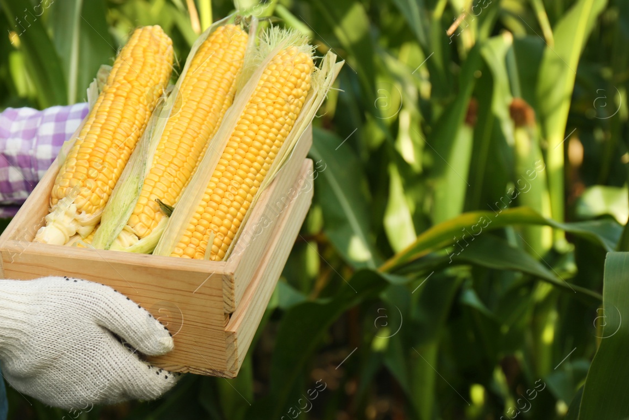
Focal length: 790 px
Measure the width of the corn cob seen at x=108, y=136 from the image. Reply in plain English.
Approximately 0.049 m.
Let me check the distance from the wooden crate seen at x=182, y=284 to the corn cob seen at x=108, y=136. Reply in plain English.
approx 0.180 m
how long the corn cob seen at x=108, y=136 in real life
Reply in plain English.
Somewhere around 0.219 m.
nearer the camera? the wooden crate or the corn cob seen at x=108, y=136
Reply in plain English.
Closer: the wooden crate
